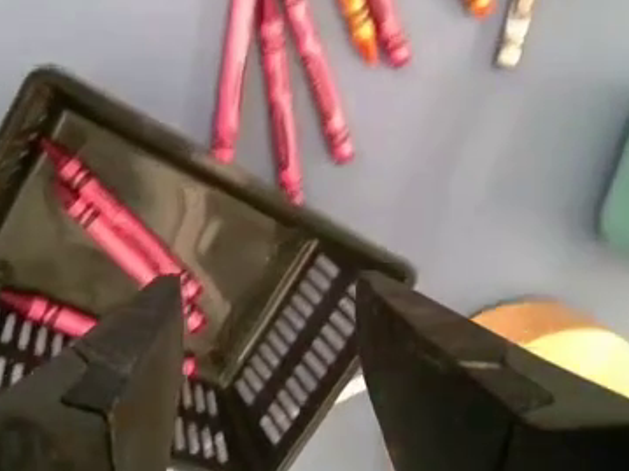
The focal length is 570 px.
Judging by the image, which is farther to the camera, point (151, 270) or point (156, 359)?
point (151, 270)

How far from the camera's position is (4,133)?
0.484ft

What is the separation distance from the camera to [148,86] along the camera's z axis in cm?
21.1

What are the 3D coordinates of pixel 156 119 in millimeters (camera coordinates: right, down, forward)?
(-62, -46, 216)

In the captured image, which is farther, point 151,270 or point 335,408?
point 335,408

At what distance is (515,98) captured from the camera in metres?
0.281

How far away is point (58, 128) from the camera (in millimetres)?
200

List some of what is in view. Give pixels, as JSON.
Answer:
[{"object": "black mesh tray", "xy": [28, 246]}]

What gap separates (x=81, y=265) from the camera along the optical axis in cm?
22.3

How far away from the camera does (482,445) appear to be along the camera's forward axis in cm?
7.0

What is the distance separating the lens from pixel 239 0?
0.208 meters

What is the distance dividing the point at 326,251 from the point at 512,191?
10.7 centimetres

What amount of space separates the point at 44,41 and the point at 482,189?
209mm

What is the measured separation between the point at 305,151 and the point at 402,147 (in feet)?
0.153

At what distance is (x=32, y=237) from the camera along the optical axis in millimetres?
211

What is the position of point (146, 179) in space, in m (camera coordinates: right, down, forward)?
(-0.068, -0.023, 0.222)

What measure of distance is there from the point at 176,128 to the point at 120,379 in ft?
0.561

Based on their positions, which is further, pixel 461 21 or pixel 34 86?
pixel 461 21
